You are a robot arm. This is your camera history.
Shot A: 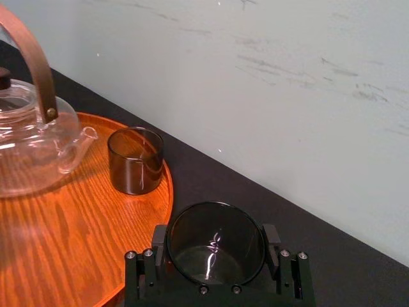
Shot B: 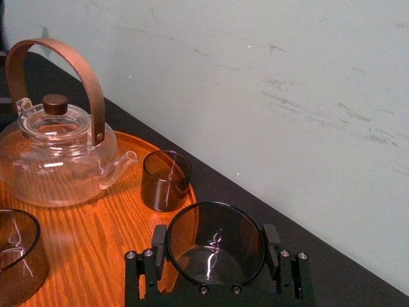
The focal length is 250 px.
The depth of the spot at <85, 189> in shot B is 12.0 inches.
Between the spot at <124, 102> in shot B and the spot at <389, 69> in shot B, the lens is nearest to the spot at <389, 69> in shot B.
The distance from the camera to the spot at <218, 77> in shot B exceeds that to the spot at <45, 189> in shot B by 4.3 inches.
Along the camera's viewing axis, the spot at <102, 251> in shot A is 9.8 inches out.
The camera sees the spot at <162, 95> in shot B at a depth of 19.2 inches.
